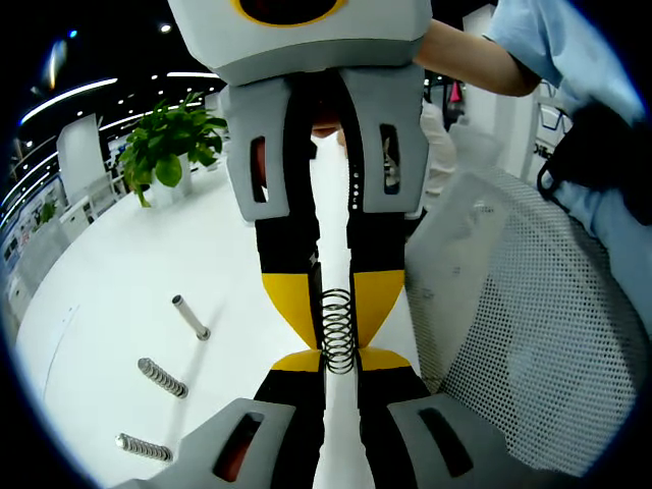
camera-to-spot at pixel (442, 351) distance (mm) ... 176
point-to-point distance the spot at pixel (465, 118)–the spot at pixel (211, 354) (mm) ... 2194
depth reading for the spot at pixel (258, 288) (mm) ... 246
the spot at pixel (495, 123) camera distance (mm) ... 1004
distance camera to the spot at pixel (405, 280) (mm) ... 267
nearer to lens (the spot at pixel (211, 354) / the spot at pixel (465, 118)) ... spot at pixel (211, 354)
